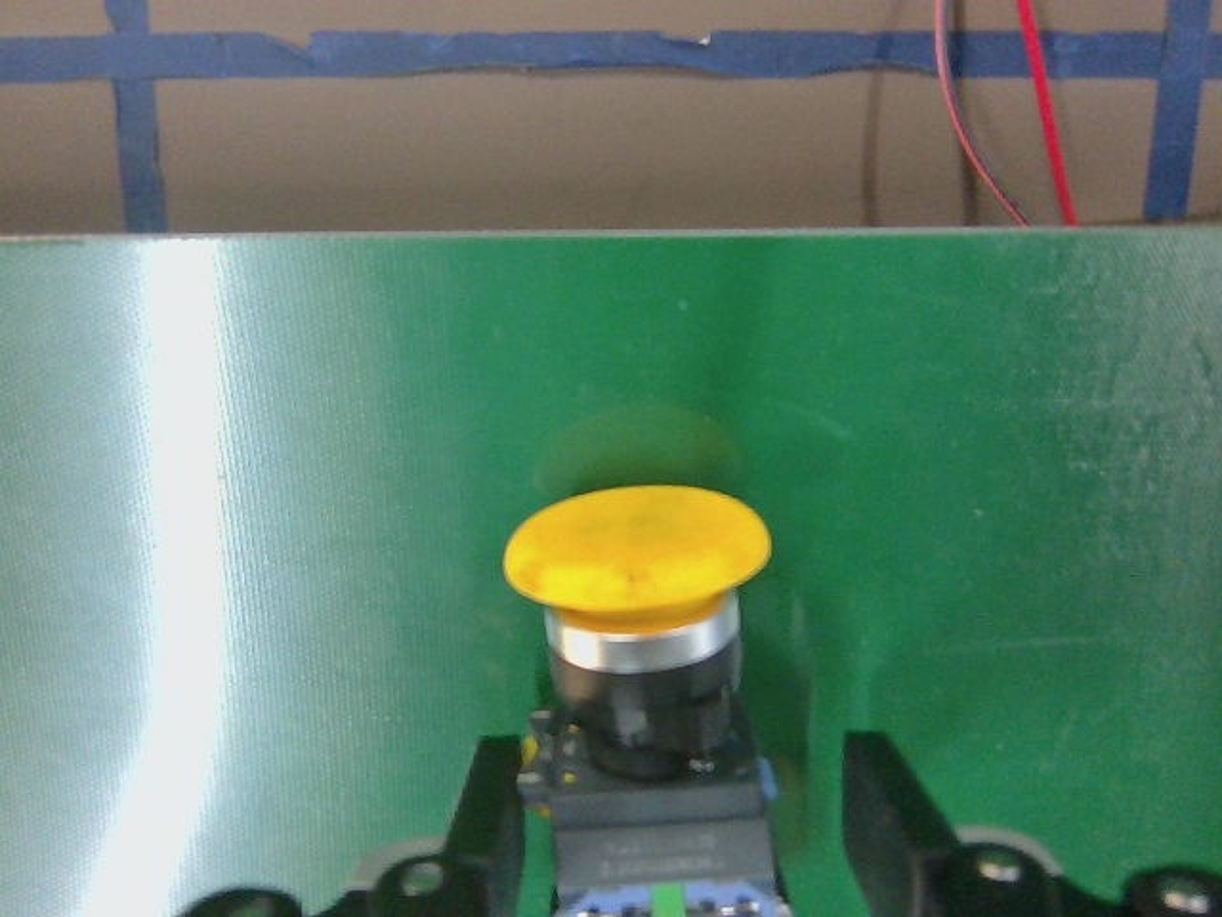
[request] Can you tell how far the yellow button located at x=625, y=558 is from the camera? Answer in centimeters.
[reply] Close to 12.6cm.
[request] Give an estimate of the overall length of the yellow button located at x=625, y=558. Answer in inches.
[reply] It comes to about 1.5in.
